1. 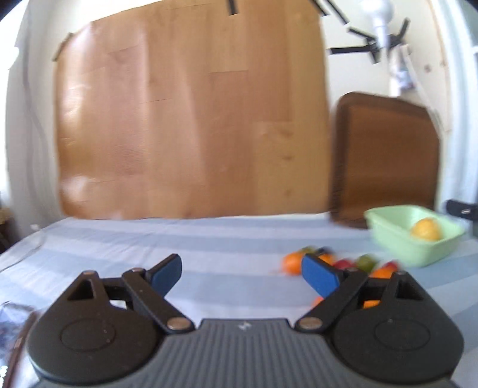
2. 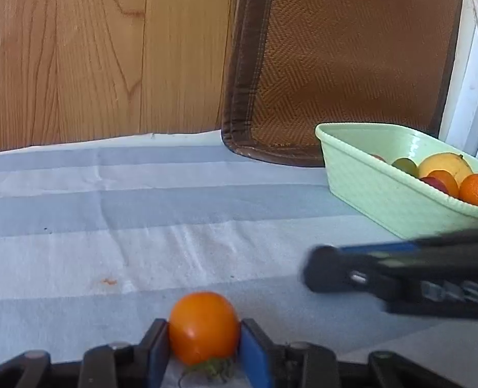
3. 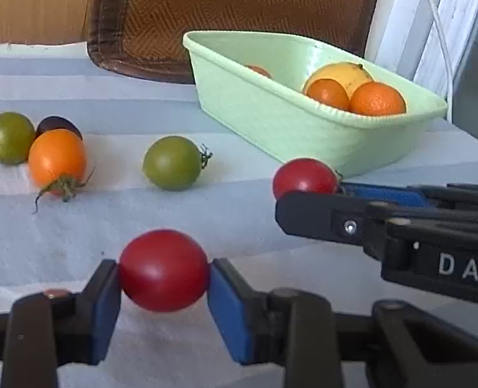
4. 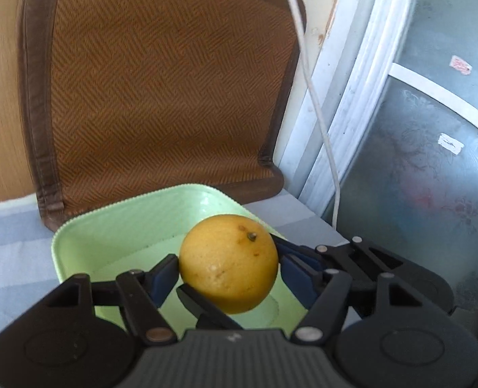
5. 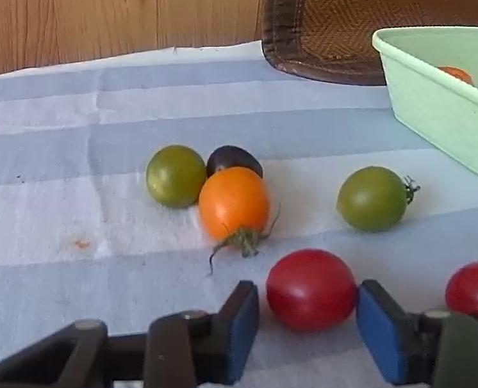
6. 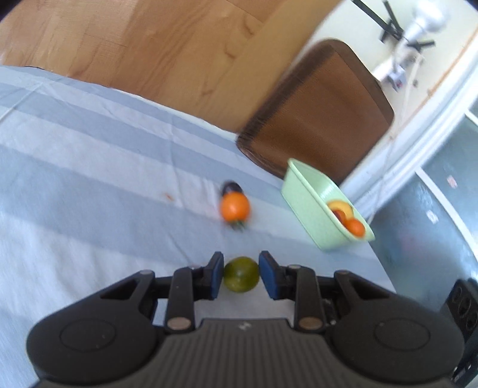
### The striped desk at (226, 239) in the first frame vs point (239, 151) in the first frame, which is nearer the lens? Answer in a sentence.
The striped desk at (226, 239) in the first frame is closer.

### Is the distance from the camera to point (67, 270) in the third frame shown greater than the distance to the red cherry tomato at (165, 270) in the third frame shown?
yes

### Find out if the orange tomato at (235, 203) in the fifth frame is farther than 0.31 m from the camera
no

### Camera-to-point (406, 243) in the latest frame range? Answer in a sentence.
Point (406, 243) in the latest frame sits about 0.514 m away.

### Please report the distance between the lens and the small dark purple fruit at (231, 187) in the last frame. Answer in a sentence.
I'd estimate 0.246 m.

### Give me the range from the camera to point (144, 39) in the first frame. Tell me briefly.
Approximately 0.393 m.

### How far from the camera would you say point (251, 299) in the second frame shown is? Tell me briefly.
0.197 m, roughly.

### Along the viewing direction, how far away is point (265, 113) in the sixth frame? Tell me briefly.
0.415 m from the camera.

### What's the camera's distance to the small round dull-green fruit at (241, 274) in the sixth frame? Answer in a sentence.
I'd estimate 0.143 m.

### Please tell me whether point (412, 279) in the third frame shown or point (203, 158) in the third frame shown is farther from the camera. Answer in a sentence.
Point (203, 158) in the third frame shown is deeper.

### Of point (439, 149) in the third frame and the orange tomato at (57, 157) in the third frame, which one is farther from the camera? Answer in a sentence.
I think point (439, 149) in the third frame.

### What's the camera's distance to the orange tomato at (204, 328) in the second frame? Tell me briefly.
Close to 0.135 m.

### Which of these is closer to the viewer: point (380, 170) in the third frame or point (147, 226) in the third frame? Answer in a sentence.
It's point (147, 226) in the third frame.

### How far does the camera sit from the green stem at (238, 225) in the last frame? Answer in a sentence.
That's 0.234 m.

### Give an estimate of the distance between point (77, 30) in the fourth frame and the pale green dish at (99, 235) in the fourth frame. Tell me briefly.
About 0.198 m apart.

